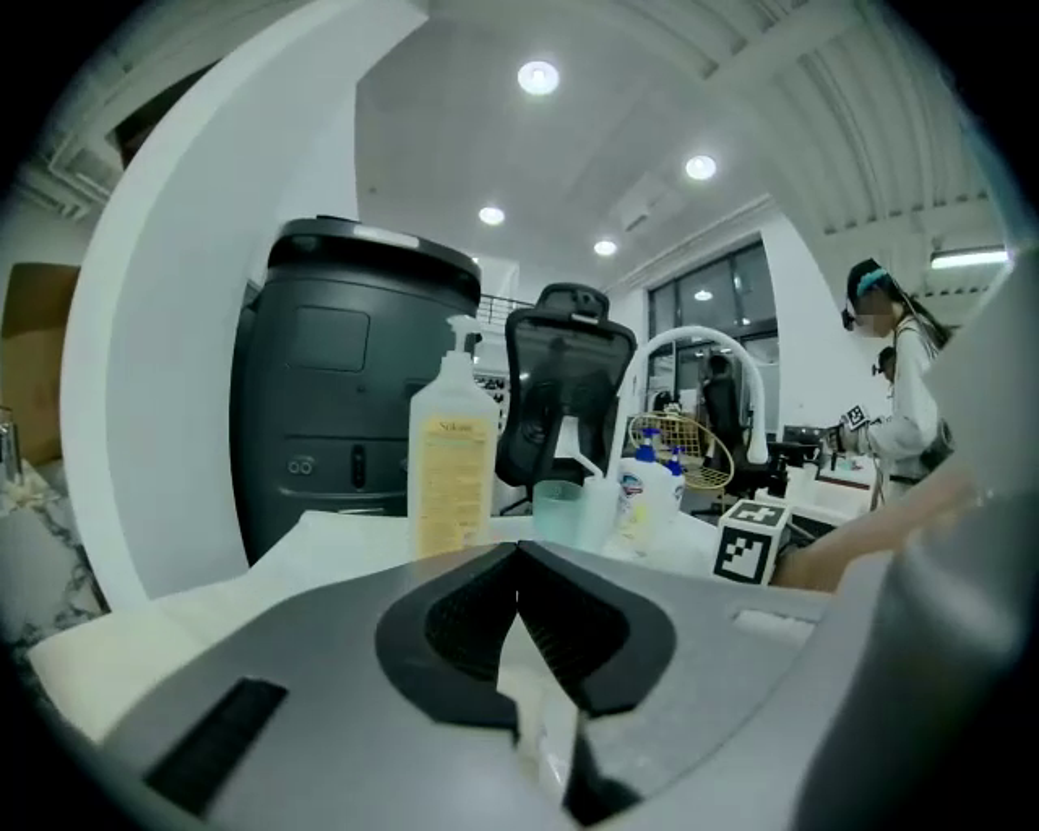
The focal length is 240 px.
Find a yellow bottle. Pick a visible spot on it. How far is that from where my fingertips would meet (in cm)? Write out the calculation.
Where the fingertips would meet: pixel (535, 531), depth ≈ 11.0 cm
Yellow bottle: pixel (452, 448), depth ≈ 24.7 cm
Ahead = object depth - fingertip depth = 24.7 - 11.0 = 13.7 cm
Right of the fingertips ≈ -7.7 cm
Down from the fingertips ≈ -2.3 cm
Straight-line distance = √(ahead² + right² + down²) = √(13.7² + (-7.7)² + (-2.3)²) = 15.9 cm
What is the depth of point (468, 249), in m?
5.107
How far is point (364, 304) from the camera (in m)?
0.420
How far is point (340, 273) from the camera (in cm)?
38.5
